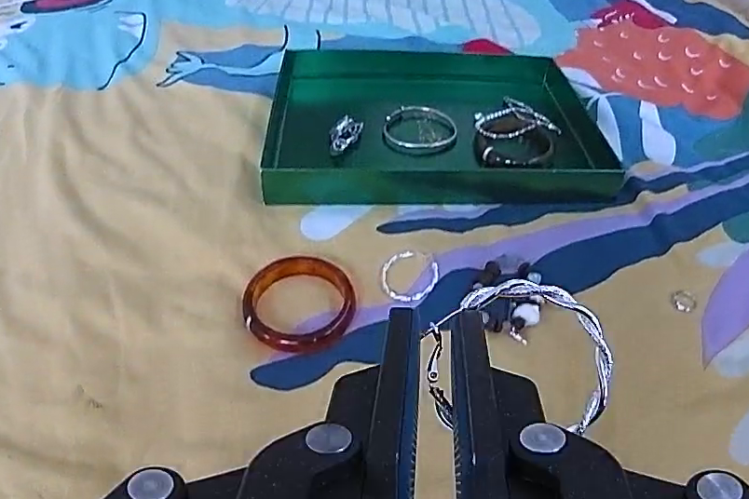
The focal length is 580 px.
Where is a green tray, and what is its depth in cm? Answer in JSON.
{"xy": [439, 182], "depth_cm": 45.0}
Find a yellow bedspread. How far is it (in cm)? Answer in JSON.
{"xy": [3, 284], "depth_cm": 33.1}
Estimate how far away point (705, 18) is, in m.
0.681
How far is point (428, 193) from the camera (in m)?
0.454
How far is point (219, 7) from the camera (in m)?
0.771
